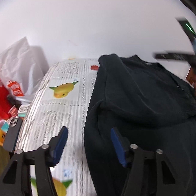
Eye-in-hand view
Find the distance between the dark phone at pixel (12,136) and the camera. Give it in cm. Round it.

20 cm

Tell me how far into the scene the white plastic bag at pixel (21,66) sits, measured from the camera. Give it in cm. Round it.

25 cm

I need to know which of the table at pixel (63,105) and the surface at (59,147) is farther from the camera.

The table at pixel (63,105)

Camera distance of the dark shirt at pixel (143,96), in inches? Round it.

8 in

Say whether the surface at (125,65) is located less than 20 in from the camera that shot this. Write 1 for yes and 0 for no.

1

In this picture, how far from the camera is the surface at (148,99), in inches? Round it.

8 in

